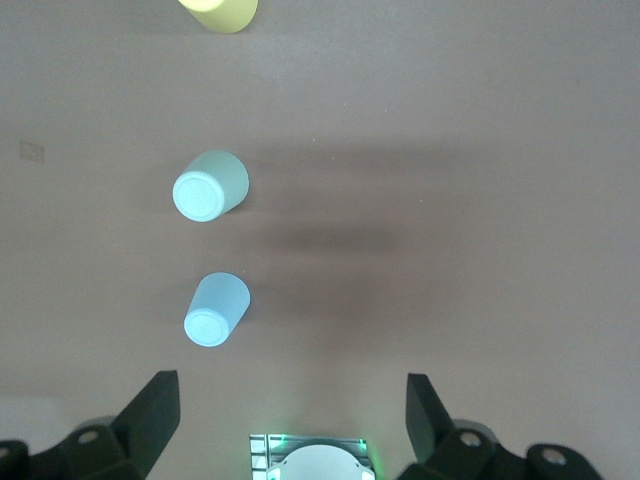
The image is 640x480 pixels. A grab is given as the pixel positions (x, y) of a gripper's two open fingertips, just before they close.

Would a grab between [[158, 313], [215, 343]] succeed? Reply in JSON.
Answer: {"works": false, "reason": "slips"}

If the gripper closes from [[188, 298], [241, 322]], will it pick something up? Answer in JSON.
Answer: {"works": true}

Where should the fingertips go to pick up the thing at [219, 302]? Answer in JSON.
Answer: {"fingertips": [[184, 298], [243, 325]]}

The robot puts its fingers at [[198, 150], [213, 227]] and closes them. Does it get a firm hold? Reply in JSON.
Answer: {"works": true}

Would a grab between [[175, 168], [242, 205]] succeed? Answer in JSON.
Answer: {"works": true}

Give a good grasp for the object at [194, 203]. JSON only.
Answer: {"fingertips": [[184, 160], [235, 215]]}

